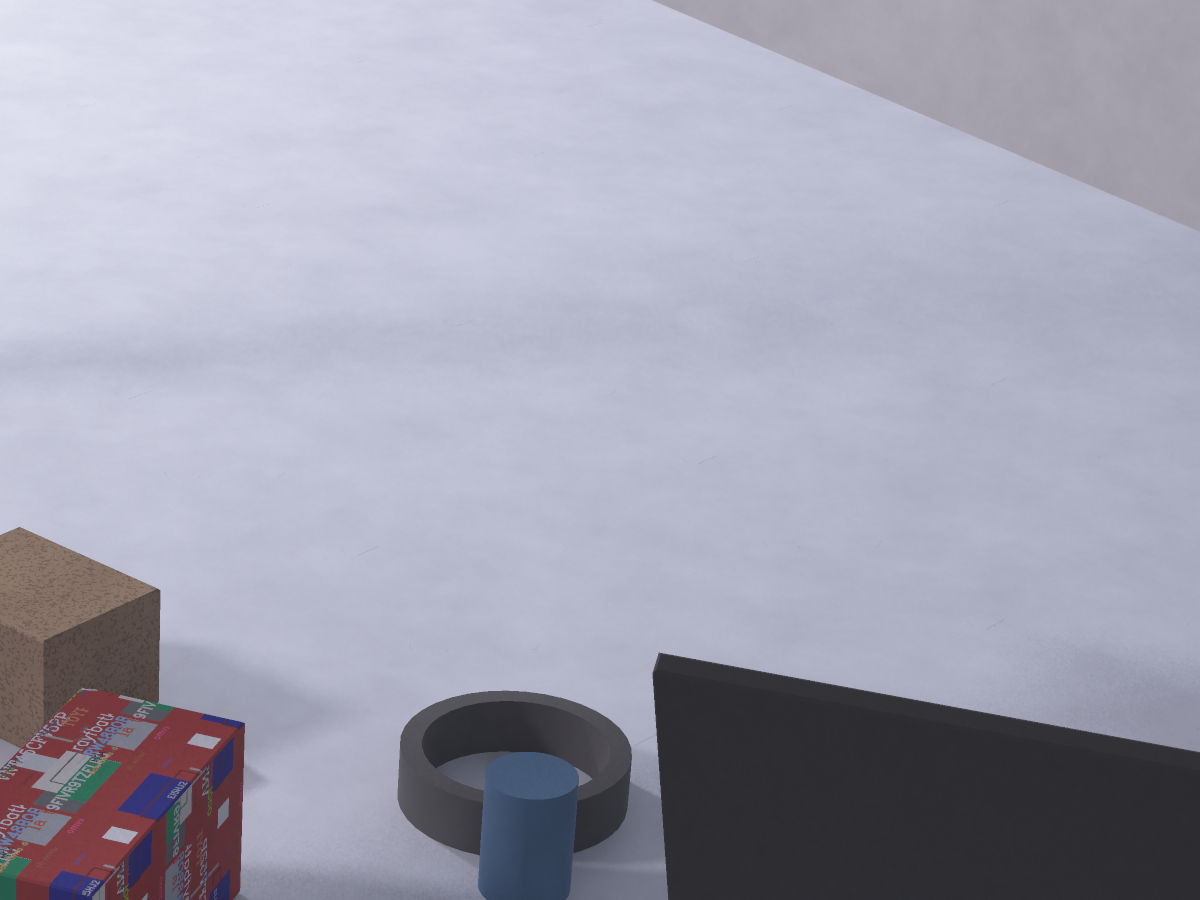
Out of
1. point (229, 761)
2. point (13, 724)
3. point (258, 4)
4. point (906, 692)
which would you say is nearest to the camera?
point (229, 761)

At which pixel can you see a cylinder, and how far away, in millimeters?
(528, 827), 1206 millimeters

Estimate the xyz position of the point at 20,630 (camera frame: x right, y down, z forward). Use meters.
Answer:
(-0.233, 0.072, 1.283)

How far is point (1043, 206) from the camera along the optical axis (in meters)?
2.003

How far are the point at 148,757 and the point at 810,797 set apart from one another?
0.276 metres

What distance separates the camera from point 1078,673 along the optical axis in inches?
56.39

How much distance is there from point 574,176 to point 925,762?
1.057m

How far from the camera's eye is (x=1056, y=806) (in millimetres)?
975

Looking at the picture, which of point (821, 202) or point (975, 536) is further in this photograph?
point (821, 202)

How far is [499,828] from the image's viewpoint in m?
1.210

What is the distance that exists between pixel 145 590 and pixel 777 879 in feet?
1.233

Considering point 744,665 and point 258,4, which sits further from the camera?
point 258,4

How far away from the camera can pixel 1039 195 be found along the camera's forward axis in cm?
202.2

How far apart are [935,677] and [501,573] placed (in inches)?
8.23

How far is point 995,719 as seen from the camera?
958 mm

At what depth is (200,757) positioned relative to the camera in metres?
1.162

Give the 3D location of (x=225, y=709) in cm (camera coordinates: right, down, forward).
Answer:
(-15.8, 10.9, 134.7)

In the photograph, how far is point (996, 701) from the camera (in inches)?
55.22
